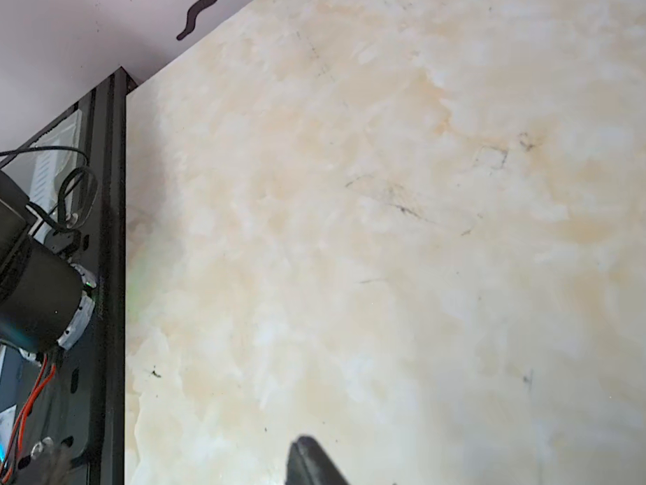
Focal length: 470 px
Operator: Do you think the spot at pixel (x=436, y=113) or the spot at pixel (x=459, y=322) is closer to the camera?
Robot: the spot at pixel (x=459, y=322)
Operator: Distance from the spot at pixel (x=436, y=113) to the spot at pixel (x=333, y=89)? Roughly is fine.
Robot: 7 centimetres
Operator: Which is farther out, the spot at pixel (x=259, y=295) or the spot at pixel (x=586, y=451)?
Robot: the spot at pixel (x=259, y=295)
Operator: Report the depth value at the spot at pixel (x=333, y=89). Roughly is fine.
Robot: 33 centimetres
